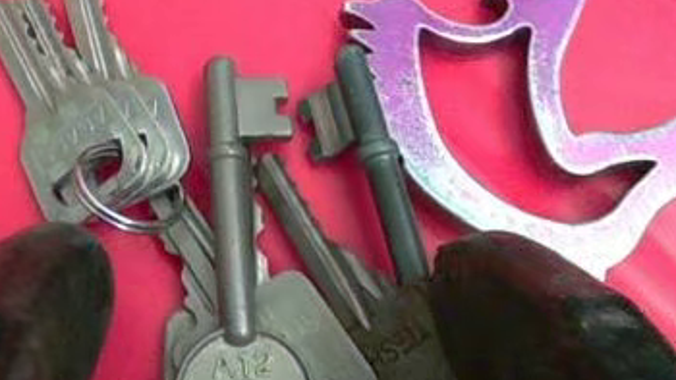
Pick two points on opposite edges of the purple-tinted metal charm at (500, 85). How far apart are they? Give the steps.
Physical span ≈ 5.1 cm
Opposite edges: (424, 4), (640, 235)
Apparent span = √((640 - 424)² + (235 - 4)²) = 316 px
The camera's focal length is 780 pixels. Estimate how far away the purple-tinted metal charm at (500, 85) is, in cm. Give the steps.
Distance from the camera = focal length · physical span / apparent span = 780 · 5.1 / 316 = 12.6 cm
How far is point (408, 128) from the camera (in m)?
0.125
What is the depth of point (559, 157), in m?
0.123
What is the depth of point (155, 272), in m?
0.123
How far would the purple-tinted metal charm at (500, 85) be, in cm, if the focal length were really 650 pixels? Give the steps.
Distance from the camera = focal length · physical span / apparent span = 650 · 5.1 / 316 = 10.5 cm
